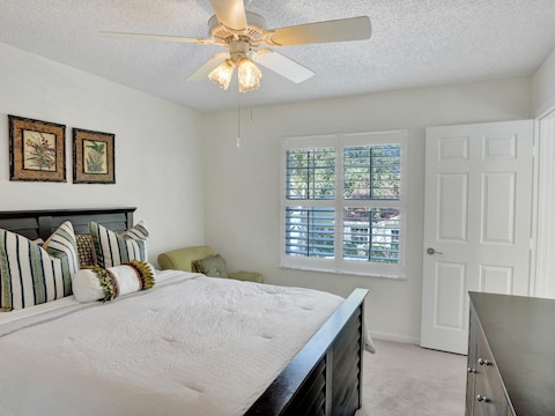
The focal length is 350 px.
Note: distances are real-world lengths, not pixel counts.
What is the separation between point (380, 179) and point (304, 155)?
2.87 feet

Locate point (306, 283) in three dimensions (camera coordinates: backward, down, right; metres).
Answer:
(-3.94, 0.85, 0.33)

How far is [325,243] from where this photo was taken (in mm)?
3855

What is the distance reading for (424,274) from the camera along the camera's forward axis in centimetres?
335

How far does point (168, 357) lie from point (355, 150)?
2824 mm

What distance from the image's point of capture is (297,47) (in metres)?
2.47

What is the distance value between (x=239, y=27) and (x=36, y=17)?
132cm

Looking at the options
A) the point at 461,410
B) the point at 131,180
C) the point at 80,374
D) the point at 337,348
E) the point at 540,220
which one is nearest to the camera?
the point at 80,374

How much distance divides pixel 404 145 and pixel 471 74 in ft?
2.64

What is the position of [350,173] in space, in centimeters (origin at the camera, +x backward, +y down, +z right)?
(-371, -36, 77)

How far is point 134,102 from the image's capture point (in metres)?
3.45

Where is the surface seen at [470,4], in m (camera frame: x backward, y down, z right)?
(-1.90, -1.10, 1.04)

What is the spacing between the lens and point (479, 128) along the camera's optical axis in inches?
122

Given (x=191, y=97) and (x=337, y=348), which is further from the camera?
(x=191, y=97)

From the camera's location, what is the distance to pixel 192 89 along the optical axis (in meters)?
3.45

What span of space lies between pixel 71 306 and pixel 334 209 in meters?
2.58

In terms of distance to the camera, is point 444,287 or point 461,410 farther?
point 444,287

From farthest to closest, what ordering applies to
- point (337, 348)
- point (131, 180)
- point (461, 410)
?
point (131, 180), point (461, 410), point (337, 348)

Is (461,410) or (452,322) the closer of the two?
(461,410)

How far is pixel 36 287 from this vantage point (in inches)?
80.3

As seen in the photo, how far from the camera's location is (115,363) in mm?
1425

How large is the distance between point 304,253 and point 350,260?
525 millimetres

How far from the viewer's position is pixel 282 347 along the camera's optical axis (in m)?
1.60
